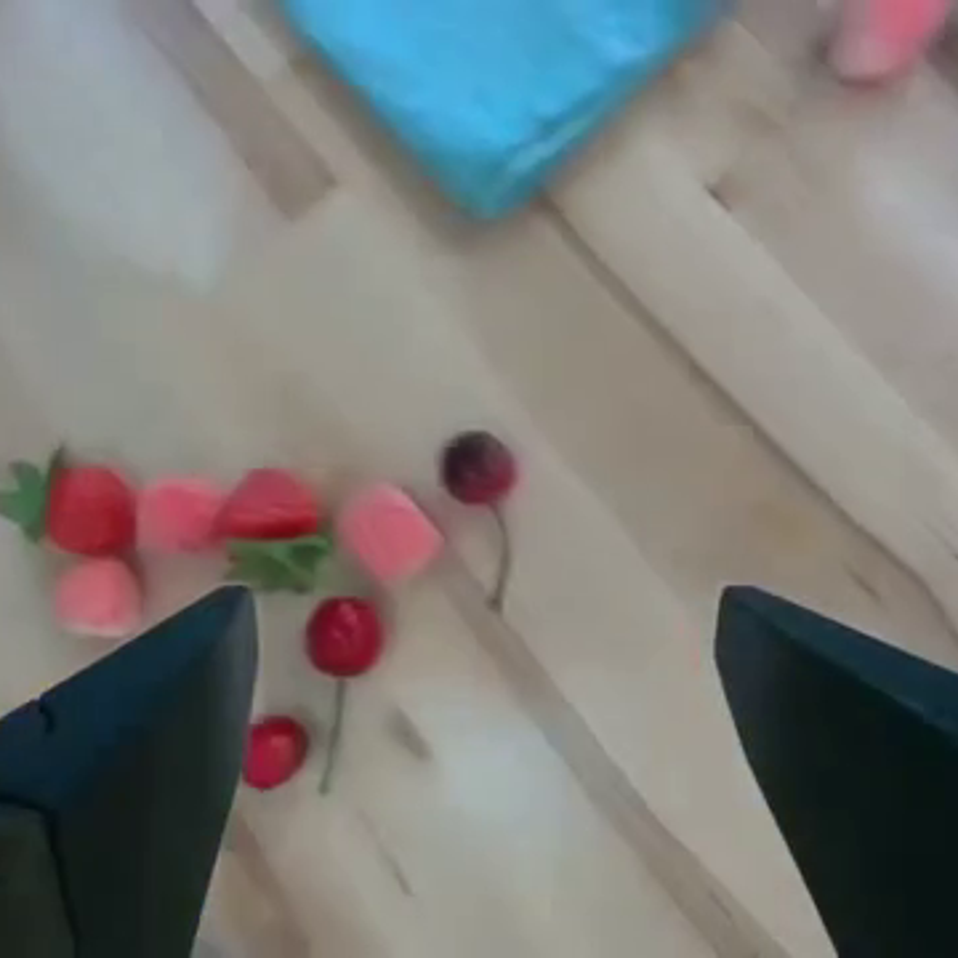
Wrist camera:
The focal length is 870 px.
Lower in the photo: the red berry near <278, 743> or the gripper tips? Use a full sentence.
In the photo, the red berry near <278, 743> appears lower than the gripper tips.
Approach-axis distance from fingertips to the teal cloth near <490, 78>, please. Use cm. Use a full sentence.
Along the gripper's pointing direction, the teal cloth near <490, 78> lies ahead of the fingertips by 21.8 centimetres.
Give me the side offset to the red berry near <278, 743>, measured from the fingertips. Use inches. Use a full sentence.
The arm's lateral step to align the jaws with the red berry near <278, 743> is 2.3 inches to the left.
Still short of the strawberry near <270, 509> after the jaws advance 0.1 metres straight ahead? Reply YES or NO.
YES
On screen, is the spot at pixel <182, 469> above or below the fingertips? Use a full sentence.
The spot at pixel <182, 469> appears above the fingertips in the image.
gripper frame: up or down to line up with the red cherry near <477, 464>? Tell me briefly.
Shift down.
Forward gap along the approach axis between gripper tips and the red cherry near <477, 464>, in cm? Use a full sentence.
The forward distance from the fingertips along the tool axis to the red cherry near <477, 464> is 15.2 centimetres.
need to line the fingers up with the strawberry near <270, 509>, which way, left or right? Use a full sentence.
Relative to my fingers, the strawberry near <270, 509> is on my left.
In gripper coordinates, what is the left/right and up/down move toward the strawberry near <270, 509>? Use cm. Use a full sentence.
The gripper should go 6.1 centimetres to the left and 4.8 centimetres down.
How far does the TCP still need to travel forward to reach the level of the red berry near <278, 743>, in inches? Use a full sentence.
For the fingertips to be even with the red berry near <278, 743>, the arm must advance 4.9 inches.
